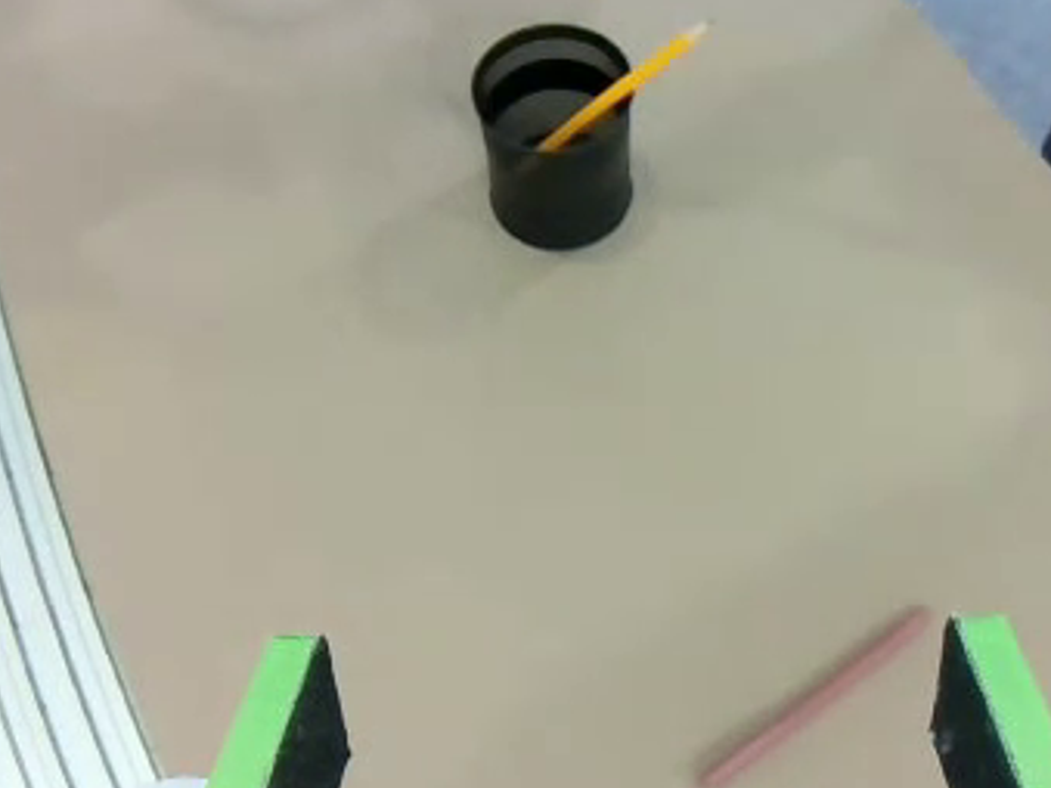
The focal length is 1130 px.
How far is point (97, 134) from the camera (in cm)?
66.7
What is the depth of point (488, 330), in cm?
60.7
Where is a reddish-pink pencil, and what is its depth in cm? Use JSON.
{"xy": [906, 631], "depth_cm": 53.3}
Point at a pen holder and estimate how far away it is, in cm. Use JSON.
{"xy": [562, 200], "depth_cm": 58.1}
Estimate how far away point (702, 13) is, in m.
0.70
